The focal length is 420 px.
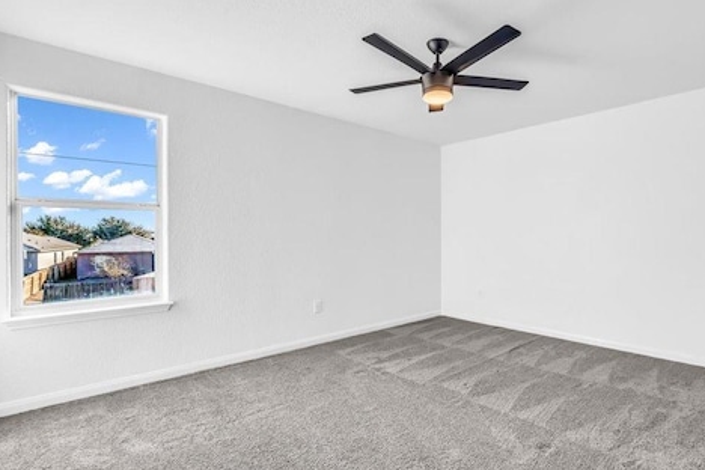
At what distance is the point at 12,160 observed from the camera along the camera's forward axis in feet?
9.76

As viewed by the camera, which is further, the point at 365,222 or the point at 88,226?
the point at 365,222

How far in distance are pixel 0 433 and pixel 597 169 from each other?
16.2 feet

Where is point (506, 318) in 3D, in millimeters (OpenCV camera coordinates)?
(1833, 986, 4672)

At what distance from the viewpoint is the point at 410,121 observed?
14.4 feet

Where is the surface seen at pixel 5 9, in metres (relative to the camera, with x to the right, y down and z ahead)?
(-1.88, -1.23, 2.58)

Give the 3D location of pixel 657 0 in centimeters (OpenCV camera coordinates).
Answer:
(159, -122, 201)

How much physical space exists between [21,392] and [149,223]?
52.8 inches

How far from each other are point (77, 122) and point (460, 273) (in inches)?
162

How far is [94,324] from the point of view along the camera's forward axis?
3.15 meters

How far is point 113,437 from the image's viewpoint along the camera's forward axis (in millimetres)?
2491

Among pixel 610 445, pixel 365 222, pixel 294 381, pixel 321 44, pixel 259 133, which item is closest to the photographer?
pixel 610 445

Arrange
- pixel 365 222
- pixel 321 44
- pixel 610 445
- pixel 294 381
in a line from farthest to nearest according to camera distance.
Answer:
1. pixel 365 222
2. pixel 294 381
3. pixel 321 44
4. pixel 610 445

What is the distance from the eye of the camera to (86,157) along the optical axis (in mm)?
3242

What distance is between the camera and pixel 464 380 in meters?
3.09

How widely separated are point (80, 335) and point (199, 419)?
1.11 m

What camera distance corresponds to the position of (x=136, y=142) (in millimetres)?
3426

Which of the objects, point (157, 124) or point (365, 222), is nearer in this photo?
point (157, 124)

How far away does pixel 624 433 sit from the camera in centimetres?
215

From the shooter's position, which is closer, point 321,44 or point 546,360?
point 321,44

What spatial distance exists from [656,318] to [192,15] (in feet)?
13.9

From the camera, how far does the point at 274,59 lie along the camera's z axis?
302 cm

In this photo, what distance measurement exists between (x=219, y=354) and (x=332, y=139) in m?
2.33
